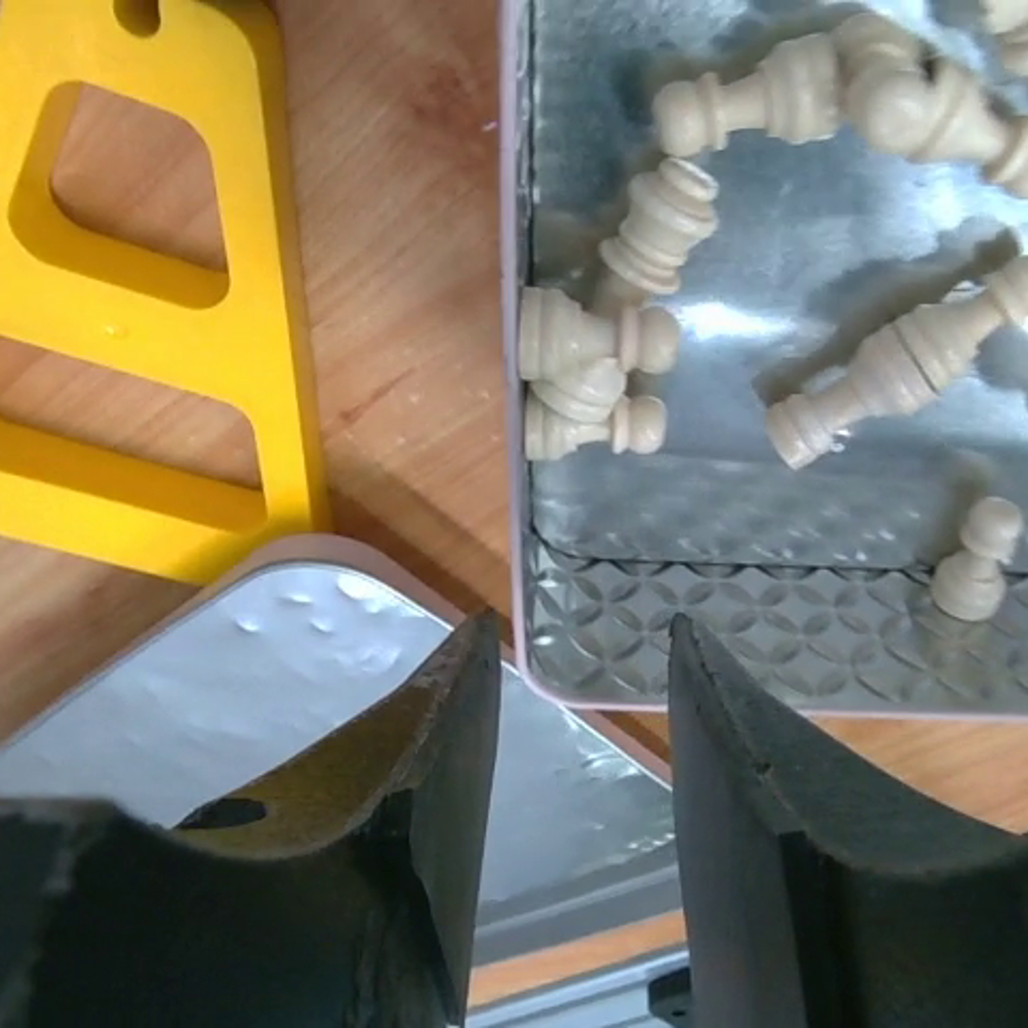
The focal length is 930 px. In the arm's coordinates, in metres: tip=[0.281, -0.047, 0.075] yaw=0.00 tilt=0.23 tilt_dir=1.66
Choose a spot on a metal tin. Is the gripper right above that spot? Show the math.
Metal tin: at (787, 555)
Where the gripper would land: (591, 433)
Error right in the image ≈ 0.045 m
Error up in the image ≈ -0.031 m
Image right, in the arm's axes = (cos(yaw), sin(yaw)) = (cos(0.00), sin(0.00)) = (1.000, 0.000)
Image up, in the arm's axes = (-sin(yaw), cos(yaw)) = (0.000, 1.000)
Move = error right × image right + error up × image up = 0.045 × (1.000, 0.000) + (-0.031) × (0.000, 1.000) = (0.045, -0.031) m
New position = tip + move = (0.281, -0.047) + (0.045, -0.031) = (0.326, -0.078) m
Length of the move = √(0.045² + (-0.031)²) = 0.055 m
Lined up (within 0.02 m)? 0.055 ≥ 0.02, so no
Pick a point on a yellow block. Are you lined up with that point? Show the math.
Yellow block: at (37, 279)
Where the gripper would land: (591, 433)
Error right in the image ≈ -0.100 m
Error up in the image ≈ 0.037 m
Image right, in the arm's axes = (cos(yaw), sin(yaw)) = (cos(0.00), sin(0.00)) = (1.000, 0.000)
Image up, in the arm's axes = (-sin(yaw), cos(yaw)) = (0.000, 1.000)
Move = error right × image right + error up × image up = -0.100 × (1.000, 0.000) + 0.037 × (0.000, 1.000) = (-0.100, 0.037) m
New position = tip + move = (0.281, -0.047) + (-0.100, 0.037) = (0.181, -0.010) m
Length of the move = √((-0.100)² + 0.037²) = 0.107 m
Lined up (within 0.02 m)? 0.107 ≥ 0.02, so no
